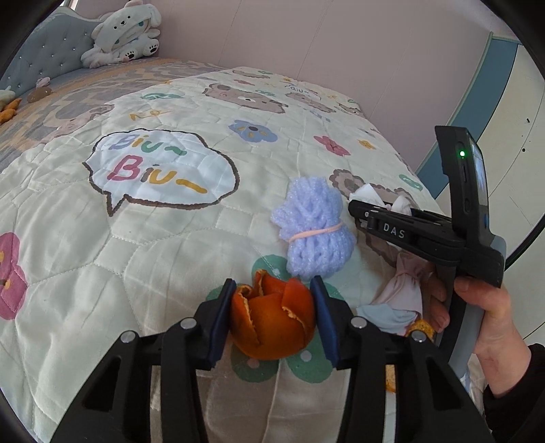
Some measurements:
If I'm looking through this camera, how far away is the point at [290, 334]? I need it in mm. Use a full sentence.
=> The point at [290, 334] sits 88mm from the camera.
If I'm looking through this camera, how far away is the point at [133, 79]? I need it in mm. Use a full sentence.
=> The point at [133, 79] sits 524mm from the camera.
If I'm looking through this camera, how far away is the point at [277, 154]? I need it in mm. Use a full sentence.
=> The point at [277, 154] sits 269mm from the camera.
